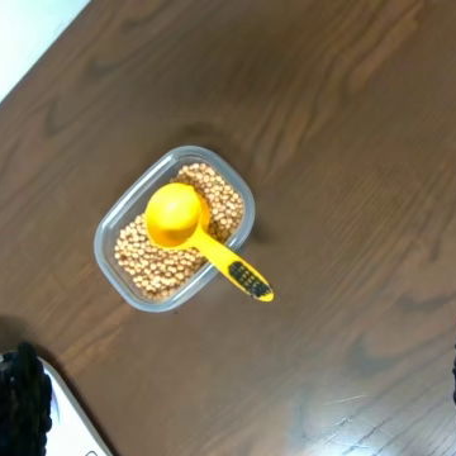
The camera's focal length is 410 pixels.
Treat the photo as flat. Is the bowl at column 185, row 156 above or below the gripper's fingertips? above
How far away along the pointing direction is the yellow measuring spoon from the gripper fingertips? 12.2 in
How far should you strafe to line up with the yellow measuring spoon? left 2.4 in
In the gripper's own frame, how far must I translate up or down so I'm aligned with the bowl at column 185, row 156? down 1.4 in
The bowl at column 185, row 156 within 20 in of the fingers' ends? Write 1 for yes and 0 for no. 1
